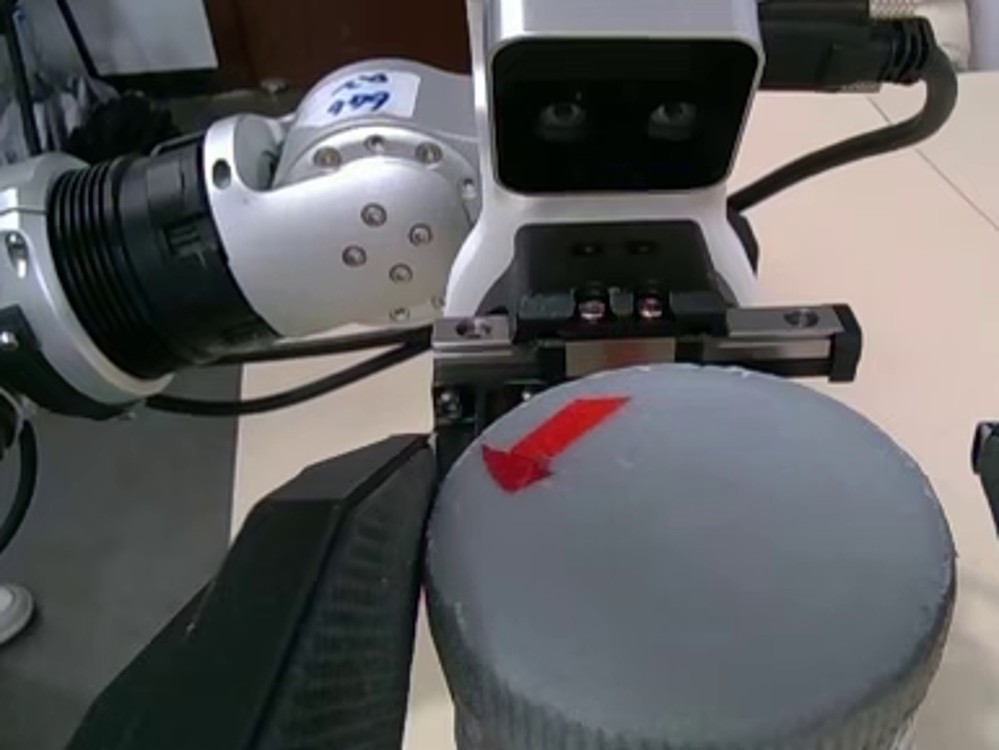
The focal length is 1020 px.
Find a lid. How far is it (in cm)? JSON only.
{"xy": [691, 569], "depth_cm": 8.7}
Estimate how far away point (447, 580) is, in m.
0.088
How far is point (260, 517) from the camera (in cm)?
7.8
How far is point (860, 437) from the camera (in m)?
0.101
